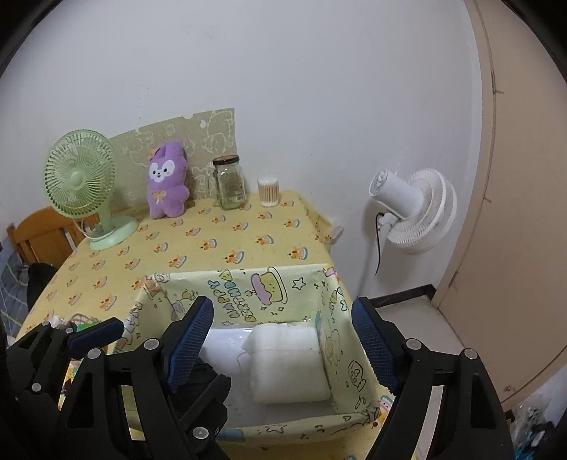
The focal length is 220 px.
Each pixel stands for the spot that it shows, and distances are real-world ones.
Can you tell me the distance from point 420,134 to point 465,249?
640mm

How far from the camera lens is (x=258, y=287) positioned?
0.215 metres

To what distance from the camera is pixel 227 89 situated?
0.500 metres

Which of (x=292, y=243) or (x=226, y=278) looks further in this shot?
(x=292, y=243)

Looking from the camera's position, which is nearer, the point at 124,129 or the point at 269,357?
the point at 269,357

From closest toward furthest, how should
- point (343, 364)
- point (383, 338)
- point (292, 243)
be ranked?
1. point (383, 338)
2. point (343, 364)
3. point (292, 243)

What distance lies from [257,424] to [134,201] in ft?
2.485

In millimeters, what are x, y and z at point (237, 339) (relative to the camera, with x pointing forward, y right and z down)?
(235, -52, 114)

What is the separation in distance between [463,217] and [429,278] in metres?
0.418

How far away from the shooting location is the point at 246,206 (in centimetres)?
59.3

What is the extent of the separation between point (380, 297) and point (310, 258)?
89.2cm

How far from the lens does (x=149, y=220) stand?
0.567 meters

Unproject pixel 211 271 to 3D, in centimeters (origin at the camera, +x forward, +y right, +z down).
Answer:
(20.9, -7.0, 2.9)

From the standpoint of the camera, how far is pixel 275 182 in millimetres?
560

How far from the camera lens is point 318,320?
0.731 feet

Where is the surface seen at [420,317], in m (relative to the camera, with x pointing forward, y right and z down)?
(1.038, 0.809, 0.437)

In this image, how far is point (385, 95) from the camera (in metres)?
0.540

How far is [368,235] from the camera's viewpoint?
32.68 inches

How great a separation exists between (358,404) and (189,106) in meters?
0.722

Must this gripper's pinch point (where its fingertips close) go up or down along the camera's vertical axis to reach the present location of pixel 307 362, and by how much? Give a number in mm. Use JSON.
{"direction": "down", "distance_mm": 80}

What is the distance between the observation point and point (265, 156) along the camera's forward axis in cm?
62.8

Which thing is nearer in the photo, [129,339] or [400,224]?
[129,339]

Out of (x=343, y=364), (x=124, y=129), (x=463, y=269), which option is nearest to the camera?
(x=343, y=364)

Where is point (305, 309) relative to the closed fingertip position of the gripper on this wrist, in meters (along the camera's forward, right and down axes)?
(0.103, 0.025, 0.037)

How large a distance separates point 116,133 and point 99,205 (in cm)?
29.6

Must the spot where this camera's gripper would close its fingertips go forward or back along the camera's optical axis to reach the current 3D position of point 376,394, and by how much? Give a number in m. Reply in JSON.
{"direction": "back", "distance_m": 0.032}

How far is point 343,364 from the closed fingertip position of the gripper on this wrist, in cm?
7.3
